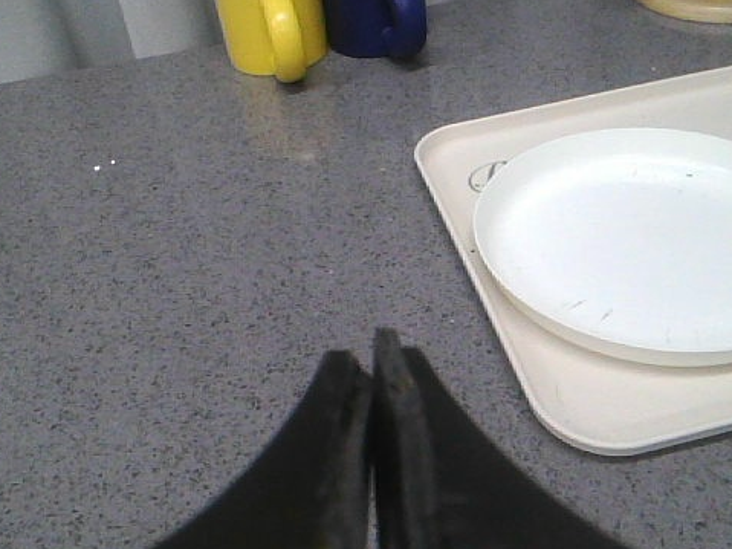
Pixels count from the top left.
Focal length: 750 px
> Give the depth of the surface at (731, 392) relative to the camera. Report lengths in millimeters. Digits only.
332
> How far away does the surface at (500, 341) sit from the point where this was shot in millimeters? Digits only.
369
> Compute the norm of the vector from the surface at (181, 502) to the surface at (248, 250). Report lengths in millimeters. Digits only.
165
> How far apart are the surface at (500, 341) and the surface at (731, 392) in real space, point to point in millimeters? Digits only.
102
> Find the depth of the surface at (194, 84). Report lengths in millimeters. Digits only.
624
> Is the surface at (181, 502) more remote from the camera than the surface at (248, 250)? Return a boolean.
False
> In terms of distance to the camera, which is greater: the surface at (398, 207) or the surface at (558, 288)?
surface at (398, 207)
> Could you work out the distance between the surface at (558, 288) and the surface at (398, 207) in millimeters? Digits only.
119
